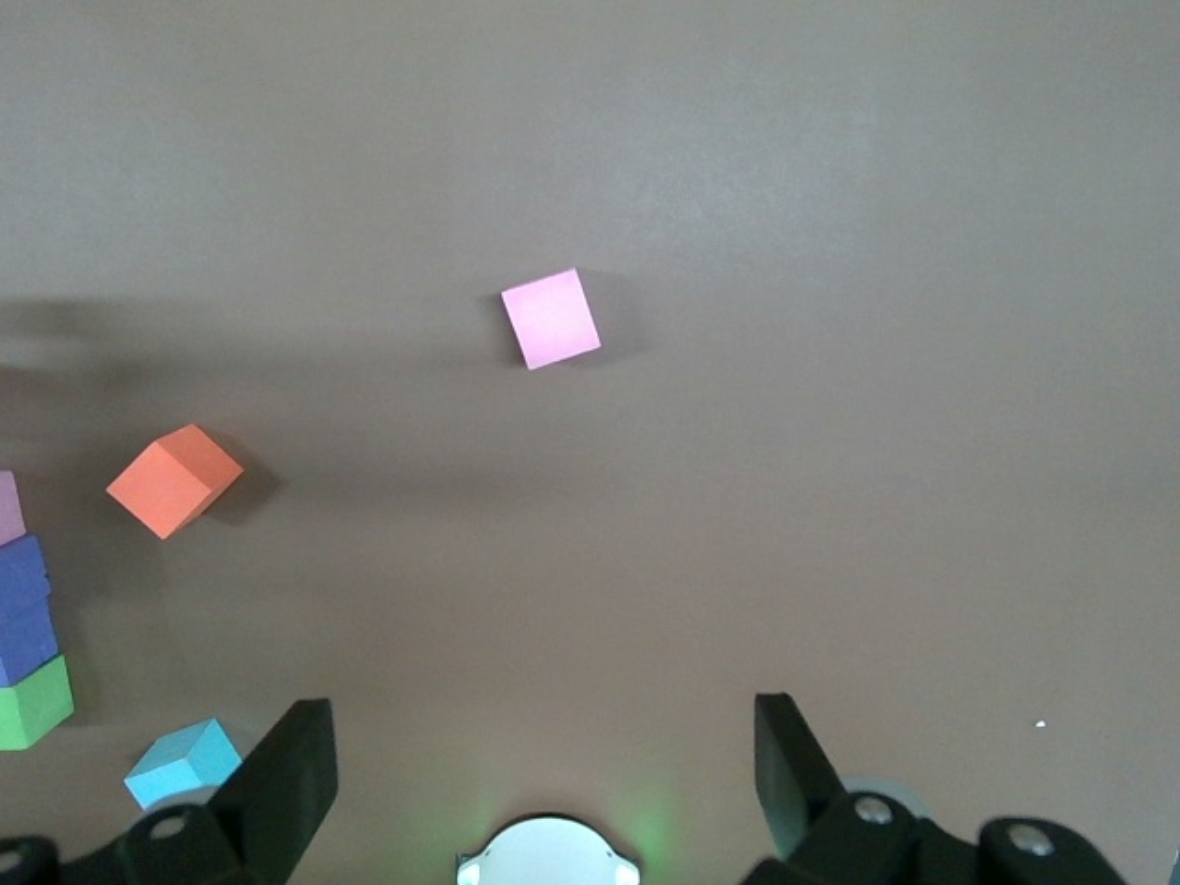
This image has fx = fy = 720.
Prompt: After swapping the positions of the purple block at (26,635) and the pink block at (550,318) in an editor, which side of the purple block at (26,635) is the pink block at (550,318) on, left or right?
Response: left

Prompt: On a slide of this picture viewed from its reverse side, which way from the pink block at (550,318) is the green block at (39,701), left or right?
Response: right

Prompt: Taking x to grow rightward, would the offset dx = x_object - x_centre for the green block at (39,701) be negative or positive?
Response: negative

